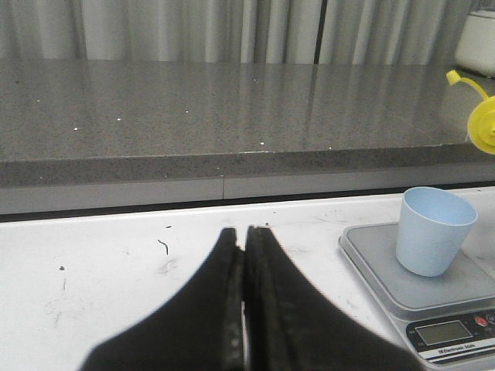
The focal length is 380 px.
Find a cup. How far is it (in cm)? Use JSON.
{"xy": [425, 233], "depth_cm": 40.8}
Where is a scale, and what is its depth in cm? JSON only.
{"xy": [442, 314], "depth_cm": 40.9}
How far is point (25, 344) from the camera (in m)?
0.379
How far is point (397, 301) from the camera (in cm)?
40.6
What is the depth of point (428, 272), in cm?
43.4
